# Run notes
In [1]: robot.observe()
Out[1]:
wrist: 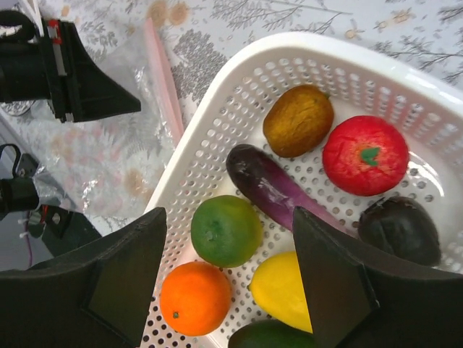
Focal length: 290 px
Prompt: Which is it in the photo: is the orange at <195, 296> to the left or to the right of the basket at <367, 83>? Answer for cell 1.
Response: Left

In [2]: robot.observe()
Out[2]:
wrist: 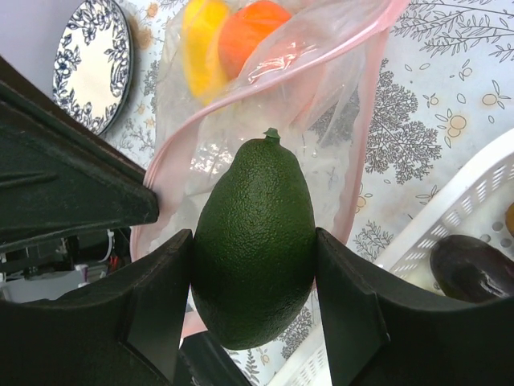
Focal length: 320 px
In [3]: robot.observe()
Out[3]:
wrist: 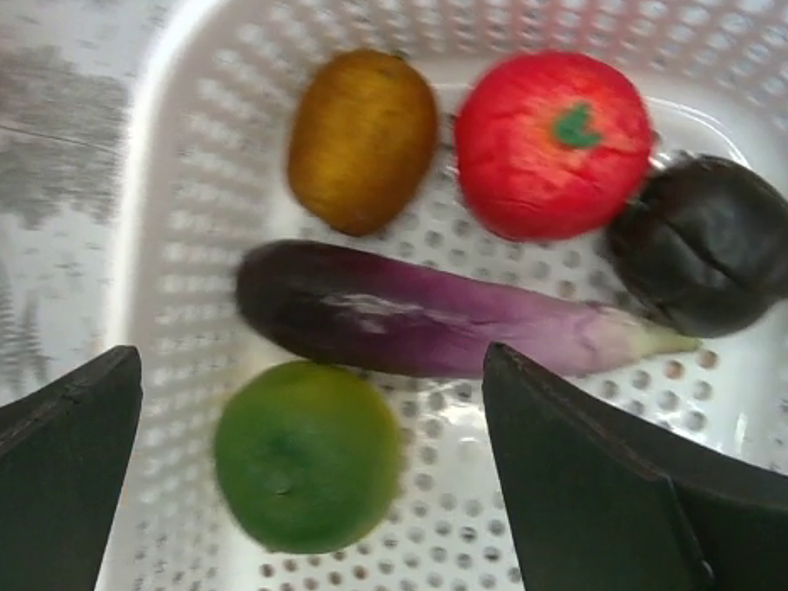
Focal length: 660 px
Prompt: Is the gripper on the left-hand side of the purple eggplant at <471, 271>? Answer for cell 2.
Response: Yes

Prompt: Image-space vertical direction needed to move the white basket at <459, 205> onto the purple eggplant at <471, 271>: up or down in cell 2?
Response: Down

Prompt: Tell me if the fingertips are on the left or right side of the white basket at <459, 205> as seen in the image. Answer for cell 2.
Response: Left

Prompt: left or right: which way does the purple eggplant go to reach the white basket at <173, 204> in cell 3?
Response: Left

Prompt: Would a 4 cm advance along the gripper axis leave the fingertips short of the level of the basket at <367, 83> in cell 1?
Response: Yes

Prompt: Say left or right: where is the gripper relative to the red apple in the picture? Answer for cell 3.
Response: Left

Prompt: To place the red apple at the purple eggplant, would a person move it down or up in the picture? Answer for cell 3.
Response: Down

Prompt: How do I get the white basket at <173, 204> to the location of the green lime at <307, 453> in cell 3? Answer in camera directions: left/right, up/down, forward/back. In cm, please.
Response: Right: 4.6 cm; down: 8.8 cm; forward: 0.5 cm

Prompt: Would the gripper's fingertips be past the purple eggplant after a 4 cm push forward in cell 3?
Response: No

